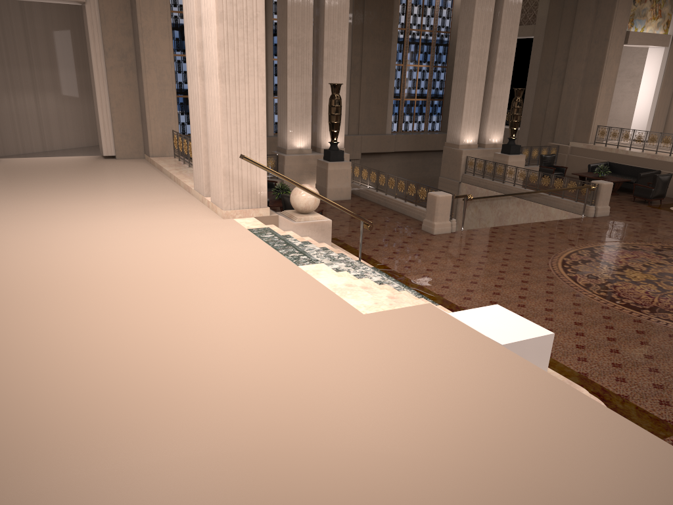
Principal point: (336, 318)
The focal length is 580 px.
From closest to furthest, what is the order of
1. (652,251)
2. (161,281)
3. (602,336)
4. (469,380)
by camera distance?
(469,380)
(161,281)
(602,336)
(652,251)

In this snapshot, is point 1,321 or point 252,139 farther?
point 252,139

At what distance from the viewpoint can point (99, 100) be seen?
517 inches

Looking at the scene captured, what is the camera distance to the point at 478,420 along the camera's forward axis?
3.87m

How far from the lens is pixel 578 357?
275 inches

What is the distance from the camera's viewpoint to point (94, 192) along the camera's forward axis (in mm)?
10185

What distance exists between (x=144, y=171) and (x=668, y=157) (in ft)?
48.0

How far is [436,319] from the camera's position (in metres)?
5.44

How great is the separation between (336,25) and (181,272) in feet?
36.6

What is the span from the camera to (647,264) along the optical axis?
1067 cm

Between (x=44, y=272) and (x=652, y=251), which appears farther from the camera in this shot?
(x=652, y=251)

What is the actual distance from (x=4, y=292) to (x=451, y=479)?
4.72m

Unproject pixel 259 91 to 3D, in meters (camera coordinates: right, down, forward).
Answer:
(-1.10, -3.26, 8.28)

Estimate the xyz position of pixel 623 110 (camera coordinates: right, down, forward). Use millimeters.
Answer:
(11987, -8723, 24194)

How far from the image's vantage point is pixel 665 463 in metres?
3.51

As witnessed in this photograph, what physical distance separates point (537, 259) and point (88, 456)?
9176 mm

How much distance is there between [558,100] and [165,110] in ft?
46.0

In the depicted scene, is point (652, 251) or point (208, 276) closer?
point (208, 276)

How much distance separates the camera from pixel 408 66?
24.3 metres

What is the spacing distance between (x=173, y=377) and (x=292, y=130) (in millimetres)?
12398

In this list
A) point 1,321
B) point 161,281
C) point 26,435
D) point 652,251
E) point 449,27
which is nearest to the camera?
point 26,435

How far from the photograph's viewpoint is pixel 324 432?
368 cm

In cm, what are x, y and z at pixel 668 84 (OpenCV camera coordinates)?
(1215, -859, 2121)
